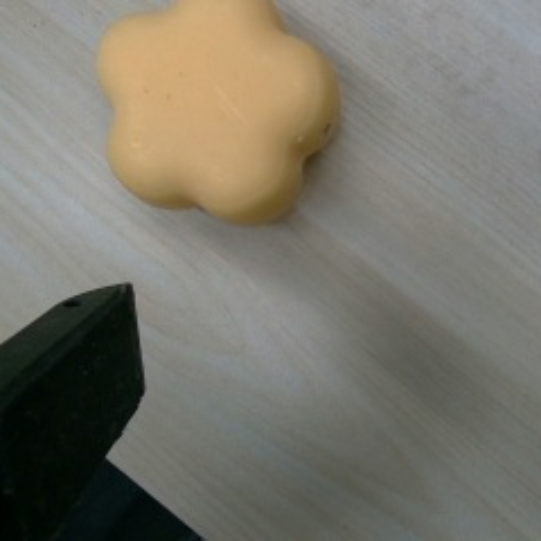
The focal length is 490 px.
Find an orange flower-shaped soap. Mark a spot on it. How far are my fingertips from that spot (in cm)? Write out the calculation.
Where the fingertips would meet: at (373, 298), depth ≈ 11.2 cm
Orange flower-shaped soap: at (222, 89), depth ≈ 12.1 cm
Forward = object depth − fingertip depth = 12.1 − 11.2 = 0.9 cm
Right of the fingertips ≈ -3.7 cm
Down from the fingertips ≈ -5.1 cm
Distance = √(forward² + right² + down²) = √(0.9² + (-3.7)² + (-5.1)²) = 6.4 cm
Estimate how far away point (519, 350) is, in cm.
15.1
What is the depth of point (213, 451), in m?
0.16
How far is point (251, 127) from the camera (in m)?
0.12
